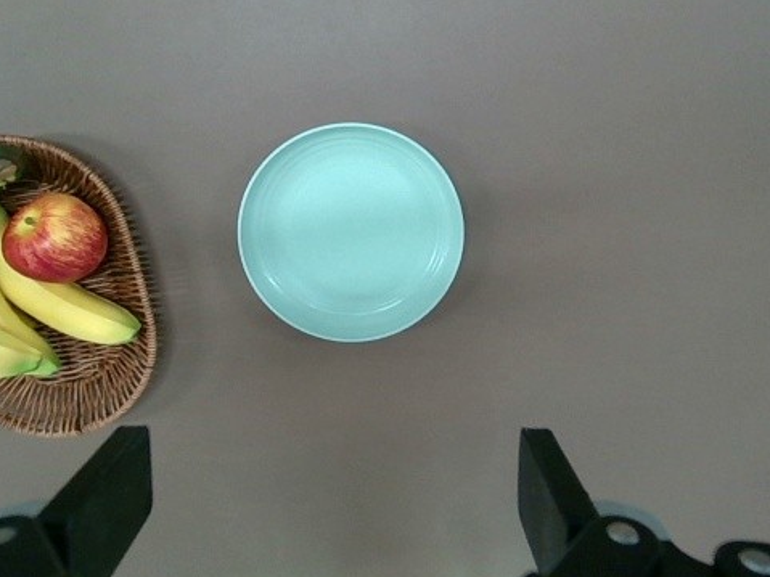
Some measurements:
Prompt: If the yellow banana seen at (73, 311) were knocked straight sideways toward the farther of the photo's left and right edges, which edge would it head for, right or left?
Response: Right.

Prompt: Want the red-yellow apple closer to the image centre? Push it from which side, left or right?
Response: Left.

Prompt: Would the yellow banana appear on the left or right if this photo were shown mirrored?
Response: Right.

